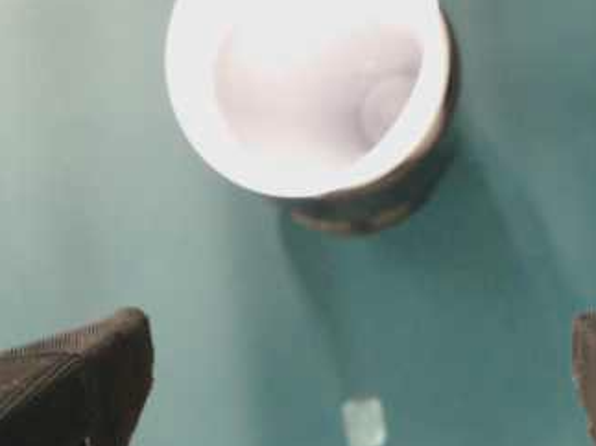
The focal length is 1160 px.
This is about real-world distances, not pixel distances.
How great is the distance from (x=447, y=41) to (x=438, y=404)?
0.394 feet

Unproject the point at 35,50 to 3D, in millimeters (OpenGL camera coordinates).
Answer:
(-91, 60, -421)

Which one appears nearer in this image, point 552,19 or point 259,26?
point 259,26

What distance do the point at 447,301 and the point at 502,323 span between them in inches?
0.77

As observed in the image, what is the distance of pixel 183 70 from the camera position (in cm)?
32.6

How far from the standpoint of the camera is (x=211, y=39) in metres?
0.334

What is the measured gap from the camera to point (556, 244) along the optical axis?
0.378 meters

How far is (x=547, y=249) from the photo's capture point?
377mm

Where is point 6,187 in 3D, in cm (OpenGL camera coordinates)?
(-10.0, 1.2, -40.9)

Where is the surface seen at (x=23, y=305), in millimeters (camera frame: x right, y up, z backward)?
(-92, -28, -397)

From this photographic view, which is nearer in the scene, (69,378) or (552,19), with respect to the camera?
(69,378)

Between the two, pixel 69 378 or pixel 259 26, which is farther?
pixel 259 26

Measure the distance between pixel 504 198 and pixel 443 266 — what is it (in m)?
0.031

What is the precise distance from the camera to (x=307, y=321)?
38.2 centimetres

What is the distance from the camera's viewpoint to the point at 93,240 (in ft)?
1.312

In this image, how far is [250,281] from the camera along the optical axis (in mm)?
388

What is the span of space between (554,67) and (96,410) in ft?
1.030

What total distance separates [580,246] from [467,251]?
0.122 feet

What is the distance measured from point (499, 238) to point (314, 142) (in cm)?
7.1

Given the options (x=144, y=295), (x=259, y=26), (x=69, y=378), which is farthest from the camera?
(x=144, y=295)

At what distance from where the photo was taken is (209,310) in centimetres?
38.8

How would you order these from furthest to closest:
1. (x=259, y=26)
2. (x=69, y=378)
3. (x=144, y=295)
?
(x=144, y=295)
(x=259, y=26)
(x=69, y=378)

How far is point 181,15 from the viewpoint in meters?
0.326
